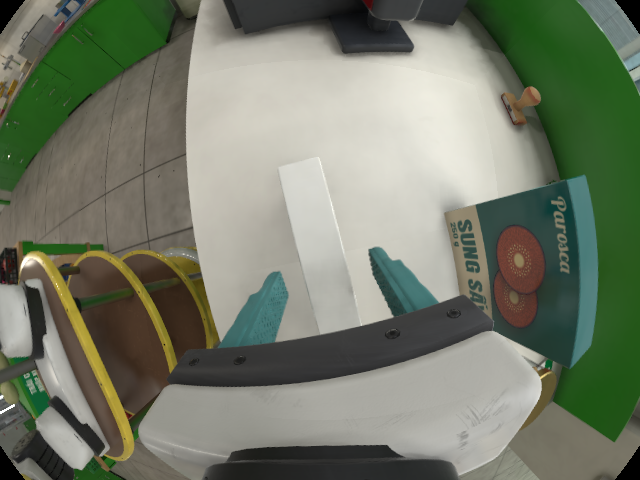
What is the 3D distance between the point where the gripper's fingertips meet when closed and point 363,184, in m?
0.128

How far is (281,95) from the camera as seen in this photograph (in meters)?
0.263

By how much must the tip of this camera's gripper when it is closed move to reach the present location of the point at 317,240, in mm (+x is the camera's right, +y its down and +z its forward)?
(-8, -27, -10)

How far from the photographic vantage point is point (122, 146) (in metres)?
1.134

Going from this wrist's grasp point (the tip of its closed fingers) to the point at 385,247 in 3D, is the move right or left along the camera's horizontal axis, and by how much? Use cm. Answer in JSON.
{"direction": "right", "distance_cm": 7.0}

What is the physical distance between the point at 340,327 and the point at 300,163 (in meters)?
0.134

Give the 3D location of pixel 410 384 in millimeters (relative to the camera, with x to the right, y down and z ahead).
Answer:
(20, 33, 42)

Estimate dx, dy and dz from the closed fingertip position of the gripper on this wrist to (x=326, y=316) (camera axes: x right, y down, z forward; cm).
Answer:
(-0.1, 3.3, -1.1)

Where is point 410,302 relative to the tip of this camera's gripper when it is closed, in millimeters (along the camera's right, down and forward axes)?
(33, 0, -92)

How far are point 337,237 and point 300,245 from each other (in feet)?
0.095

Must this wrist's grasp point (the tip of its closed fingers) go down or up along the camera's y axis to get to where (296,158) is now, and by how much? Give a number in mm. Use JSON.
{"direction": "up", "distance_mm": 124}

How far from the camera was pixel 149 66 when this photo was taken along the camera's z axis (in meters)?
1.148

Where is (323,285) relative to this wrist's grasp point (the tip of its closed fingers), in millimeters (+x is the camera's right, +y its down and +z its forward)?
(-3, 8, -10)

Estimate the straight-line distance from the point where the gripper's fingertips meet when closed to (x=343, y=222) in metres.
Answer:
0.091

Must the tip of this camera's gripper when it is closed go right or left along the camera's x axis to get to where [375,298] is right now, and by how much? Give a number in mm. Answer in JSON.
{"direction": "right", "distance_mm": 59}

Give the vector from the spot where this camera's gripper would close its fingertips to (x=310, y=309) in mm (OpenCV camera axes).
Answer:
(-17, 54, 74)

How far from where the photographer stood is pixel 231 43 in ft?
0.874

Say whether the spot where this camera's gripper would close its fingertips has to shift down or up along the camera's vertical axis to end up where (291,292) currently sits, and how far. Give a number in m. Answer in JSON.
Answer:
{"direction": "down", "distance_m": 0.033}

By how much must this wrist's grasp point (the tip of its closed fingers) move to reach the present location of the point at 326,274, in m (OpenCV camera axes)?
(-0.001, -0.001, -0.010)

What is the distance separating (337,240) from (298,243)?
0.030 meters
